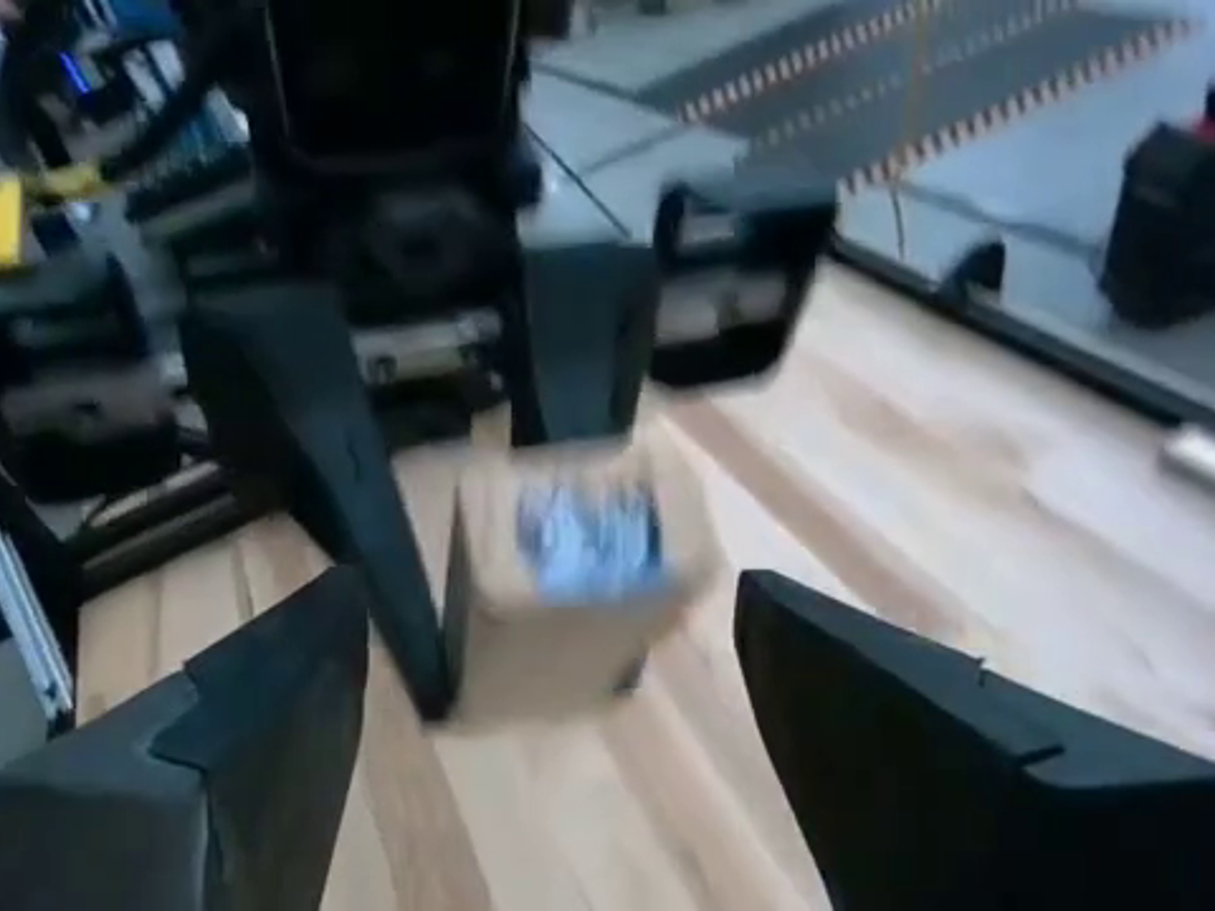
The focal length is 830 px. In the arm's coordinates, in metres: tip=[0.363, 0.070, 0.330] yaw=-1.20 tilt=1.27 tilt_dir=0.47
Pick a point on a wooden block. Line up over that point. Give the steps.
Wooden block: at (580, 540)
Going straight down, the gripper lands at: (567, 601)
Gap right in the image ≈ 0.006 m
Gap up in the image ≈ -0.008 m (as if seen from straight overhead; perspective puts the point's pixel above the landing spot)
Image right, in the arm's axes = (cos(yaw), sin(yaw)) = (cos(-1.20), sin(-1.20)) = (0.362, -0.932)
Image up, in the arm's axes = (-sin(yaw), cos(yaw)) = (0.932, 0.362)
Move = gap right × image right + gap up × image up = 0.006 × (0.362, -0.932) + (-0.008) × (0.932, 0.362) = (-0.005, -0.008) m
New position = tip + move = (0.363, 0.070) + (-0.005, -0.008) = (0.358, 0.062) m
Length of the move = √((-0.005)² + (-0.008)²) = 0.009 m
Lined up already (within 0.02 m)? 0.009 < 0.02, so yes
